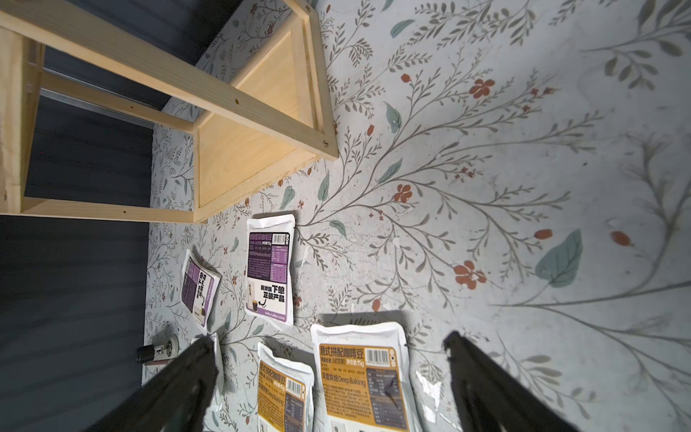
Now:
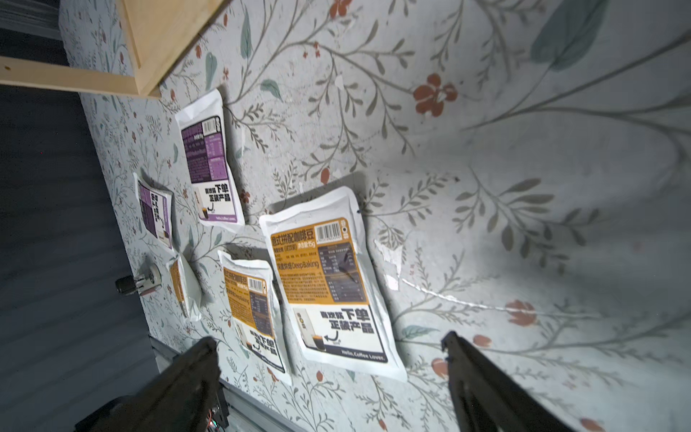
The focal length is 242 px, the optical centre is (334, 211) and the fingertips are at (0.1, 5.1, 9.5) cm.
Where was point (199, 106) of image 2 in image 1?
[272, 221]
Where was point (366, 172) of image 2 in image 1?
[412, 313]
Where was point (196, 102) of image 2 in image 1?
[271, 217]
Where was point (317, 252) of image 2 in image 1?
[365, 373]
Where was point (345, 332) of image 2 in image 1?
out of view
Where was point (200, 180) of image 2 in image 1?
[258, 277]
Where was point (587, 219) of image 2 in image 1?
[588, 398]
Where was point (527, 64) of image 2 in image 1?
[533, 276]
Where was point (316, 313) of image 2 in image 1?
[355, 430]
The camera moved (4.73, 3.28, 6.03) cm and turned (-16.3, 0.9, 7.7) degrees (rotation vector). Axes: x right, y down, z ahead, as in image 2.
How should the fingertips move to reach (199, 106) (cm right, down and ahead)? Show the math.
Match in image 1: (272, 221)
Lens distortion: small
With the camera's turn undone = (272, 221) rotated by (16.3, -0.9, -7.7) degrees = (264, 160)
Parallax in x = 264 − 199 = 65 px
Pixels from centre = 264 − 334 = -70 px
Depth = (focal length × move right − pixels from centre × move ahead) / parallax = (242 × 4.73 − (-70) × 6.03) / 65 = (1144.66 − (-422.1)) / 65 = 1566.76 / 65 = 24.1 cm
Right of the camera ≈ -13.5 cm
Down from the camera ≈ -9.7 cm
Offset = (right, down, depth) − fingertips = (-13.5, -9.7, 24.1) − (0.1, 5.1, 9.5) = (-13.6, -14.8, 14.6) cm
If I closed now, would that point be between the fingertips? no
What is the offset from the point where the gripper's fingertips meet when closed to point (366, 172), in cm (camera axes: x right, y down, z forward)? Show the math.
Match in image 1: (412, 313)
Lens distortion: small, but non-square pixels can throw off triangulation
Estimated depth ≈ 15.4 cm
Right of the camera ≈ 2.0 cm
Down from the camera ≈ -2.3 cm
Offset = (right, down, depth) − fingertips = (2.0, -2.3, 15.4) − (0.1, 5.1, 9.5) = (1.9, -7.4, 5.9) cm
If I closed now, would that point be between the fingertips? no
